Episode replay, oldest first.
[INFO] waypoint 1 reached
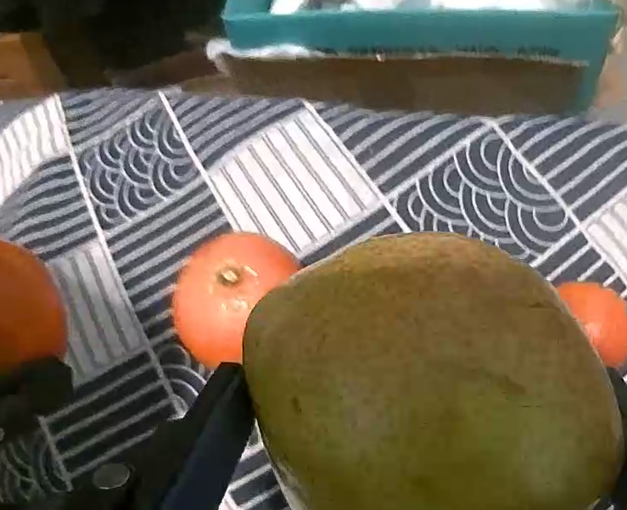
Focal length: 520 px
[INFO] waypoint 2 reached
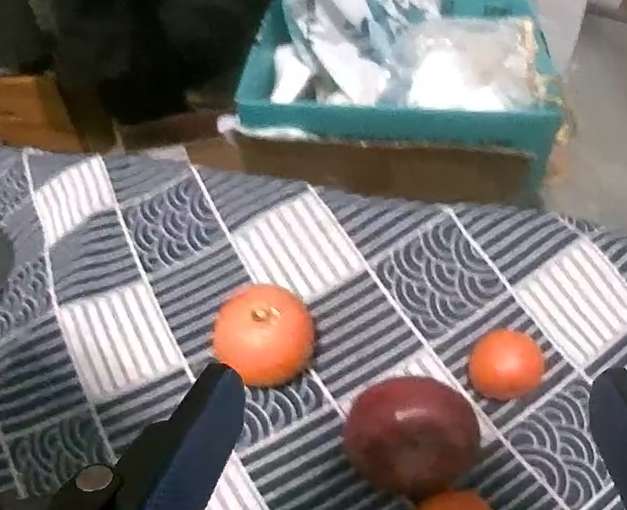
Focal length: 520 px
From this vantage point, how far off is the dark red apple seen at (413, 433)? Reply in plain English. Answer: 0.248 m, roughly.
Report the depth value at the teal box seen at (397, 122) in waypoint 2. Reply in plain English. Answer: It's 0.512 m away.
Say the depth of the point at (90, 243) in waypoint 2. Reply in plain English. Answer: Close to 0.390 m.
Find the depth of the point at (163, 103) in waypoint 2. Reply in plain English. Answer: It's roughly 0.902 m from the lens.
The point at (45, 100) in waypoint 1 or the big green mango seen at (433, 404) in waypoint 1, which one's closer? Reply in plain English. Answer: the big green mango seen at (433, 404) in waypoint 1
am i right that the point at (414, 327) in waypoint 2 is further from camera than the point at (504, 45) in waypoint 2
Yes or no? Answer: no
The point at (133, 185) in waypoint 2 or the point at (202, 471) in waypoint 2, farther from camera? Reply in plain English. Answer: It would be the point at (133, 185) in waypoint 2.
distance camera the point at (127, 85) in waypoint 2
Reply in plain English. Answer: Maybe 0.857 m.
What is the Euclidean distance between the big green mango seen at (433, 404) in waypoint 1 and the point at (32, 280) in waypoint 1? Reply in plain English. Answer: Roughly 0.138 m.
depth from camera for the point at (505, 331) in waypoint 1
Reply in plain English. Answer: About 0.081 m from the camera.
